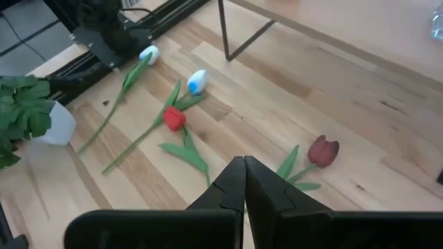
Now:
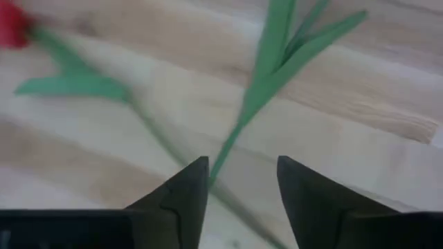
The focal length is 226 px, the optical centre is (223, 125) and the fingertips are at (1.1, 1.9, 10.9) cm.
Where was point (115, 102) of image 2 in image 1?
[198, 170]
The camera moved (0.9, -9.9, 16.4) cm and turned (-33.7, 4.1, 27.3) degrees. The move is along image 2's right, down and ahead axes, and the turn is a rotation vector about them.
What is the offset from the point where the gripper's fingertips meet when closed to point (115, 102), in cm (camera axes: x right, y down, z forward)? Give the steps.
Same point in image 1: (198, 170)
Lens distortion: small
Without the rotation = (198, 170) rotated by (33.7, -4.1, -27.3) degrees = (172, 48)
Parallax in x = 172 - 115 = 57 px
Pixels from centre = 172 - 223 = -51 px
Depth = (focal length * move right - pixels from centre * move ahead) / parallax = (226 * 0.9 - (-51) * 16.4) / 57 = (203.4 - (-836.4)) / 57 = 1039.8 / 57 = 18.2 cm
Right of the camera = (x - centre x) * depth / focal length = (115 - 223) * 18.2 / 226 = -8.7 cm
Down from the camera = (y - centre y) * depth / focal length = (102 - 125) * 18.2 / 226 = -1.9 cm
From the fingertips = (right, down, depth) - fingertips = (-8.7, -1.9, 18.2) - (1.1, 1.9, 10.9) = (-9.8, -3.8, 7.3) cm
Would closing now pinch that exact spot? no
